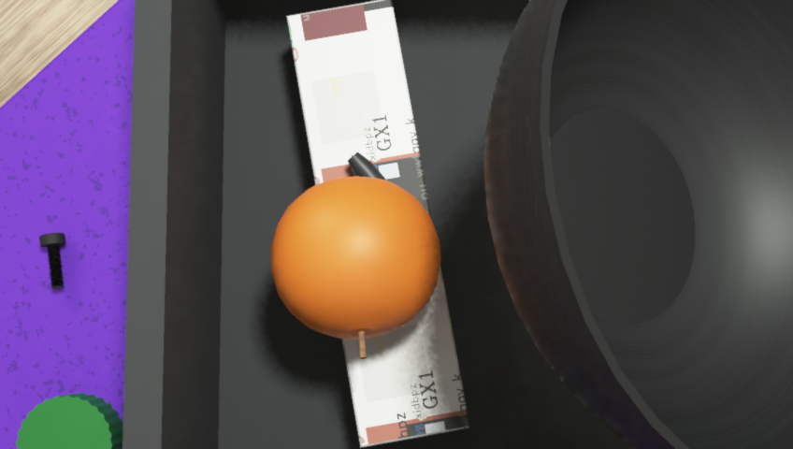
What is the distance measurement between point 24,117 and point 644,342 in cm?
30.5

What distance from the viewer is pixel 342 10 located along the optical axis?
0.45 m

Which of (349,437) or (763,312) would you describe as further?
(349,437)

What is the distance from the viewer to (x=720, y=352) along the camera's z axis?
38.0 centimetres

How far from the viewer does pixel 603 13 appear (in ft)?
1.20

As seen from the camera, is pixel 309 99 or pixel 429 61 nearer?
pixel 309 99

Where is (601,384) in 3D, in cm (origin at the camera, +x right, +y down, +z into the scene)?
(5.4, 4.2, 27.4)

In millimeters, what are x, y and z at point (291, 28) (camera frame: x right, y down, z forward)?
(-46, -85, 452)

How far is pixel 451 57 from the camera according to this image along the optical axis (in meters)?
0.49

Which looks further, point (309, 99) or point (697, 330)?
point (309, 99)

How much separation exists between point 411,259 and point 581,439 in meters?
0.15

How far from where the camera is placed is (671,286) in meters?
0.39

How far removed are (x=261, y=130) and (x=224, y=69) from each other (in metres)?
0.03

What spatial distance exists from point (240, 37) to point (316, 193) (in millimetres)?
134

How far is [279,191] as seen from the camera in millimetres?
485

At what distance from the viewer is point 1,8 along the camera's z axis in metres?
1.26

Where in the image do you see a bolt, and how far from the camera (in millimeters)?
(54, 256), 476 millimeters

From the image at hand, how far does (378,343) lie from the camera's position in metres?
0.44
